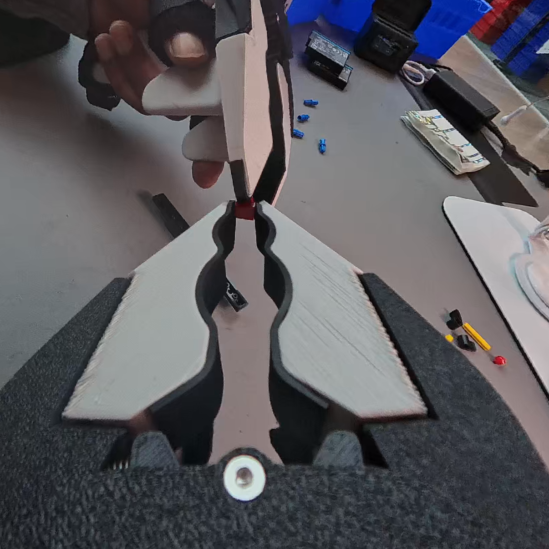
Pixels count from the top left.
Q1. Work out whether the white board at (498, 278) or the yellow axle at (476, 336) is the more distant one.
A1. white board

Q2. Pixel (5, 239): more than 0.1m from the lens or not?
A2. Yes

